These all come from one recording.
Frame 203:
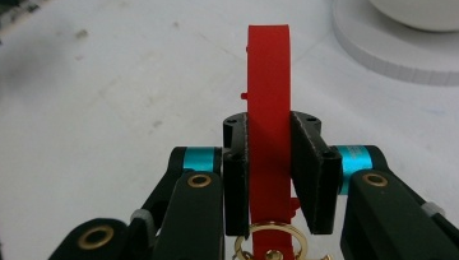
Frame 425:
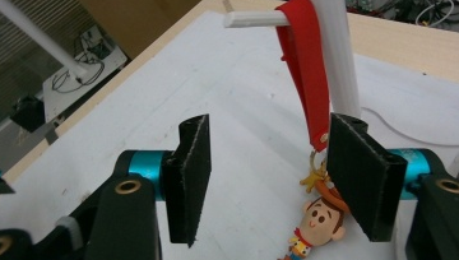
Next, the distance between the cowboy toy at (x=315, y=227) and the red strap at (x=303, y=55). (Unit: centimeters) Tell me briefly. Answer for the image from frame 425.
~12.0 cm

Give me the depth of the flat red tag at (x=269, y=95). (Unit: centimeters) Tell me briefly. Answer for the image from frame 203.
Somewhere near 10.0 cm.

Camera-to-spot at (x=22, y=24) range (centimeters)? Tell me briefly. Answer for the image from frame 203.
Somewhere near 48.1 cm.

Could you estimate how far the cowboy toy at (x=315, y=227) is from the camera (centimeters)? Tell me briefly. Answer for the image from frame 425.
The depth is 19.3 cm.

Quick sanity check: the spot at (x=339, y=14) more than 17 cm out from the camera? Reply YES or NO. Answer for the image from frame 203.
YES.

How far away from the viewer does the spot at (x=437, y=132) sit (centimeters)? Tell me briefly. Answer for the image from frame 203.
17.4 cm or so.

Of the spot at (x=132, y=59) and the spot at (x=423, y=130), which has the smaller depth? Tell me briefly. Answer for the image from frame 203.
That would be the spot at (x=423, y=130).

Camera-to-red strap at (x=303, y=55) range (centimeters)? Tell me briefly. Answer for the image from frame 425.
Looks like 14.5 cm.

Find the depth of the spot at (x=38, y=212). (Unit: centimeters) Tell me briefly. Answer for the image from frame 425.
It's about 38.2 cm away.

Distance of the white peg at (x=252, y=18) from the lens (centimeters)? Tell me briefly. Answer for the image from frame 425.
Approximately 12.5 cm.

